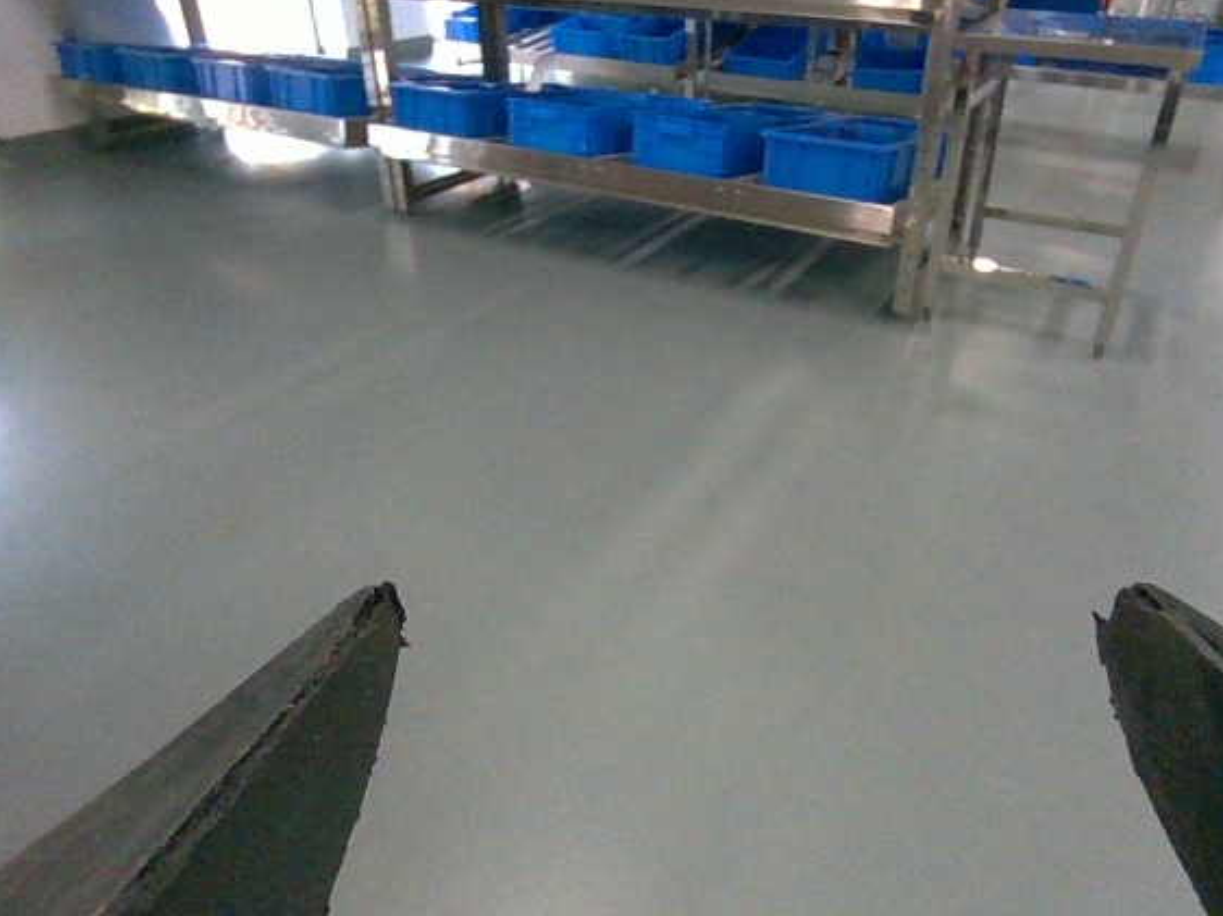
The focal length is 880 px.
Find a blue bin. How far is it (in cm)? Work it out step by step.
Pixel: (858, 159)
Opposite edges: (767, 150), (912, 164)
Apparent size = sqrt((912 - 767)^2 + (164 - 150)^2) = 146 px
Physical size ≈ 38.0 cm
Distance from the camera = focal length * physical size / apparent size = 880 * 38.0 / 146 = 229.0 cm
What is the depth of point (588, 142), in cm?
259.1
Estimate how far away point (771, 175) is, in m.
2.368
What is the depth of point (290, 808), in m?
0.076
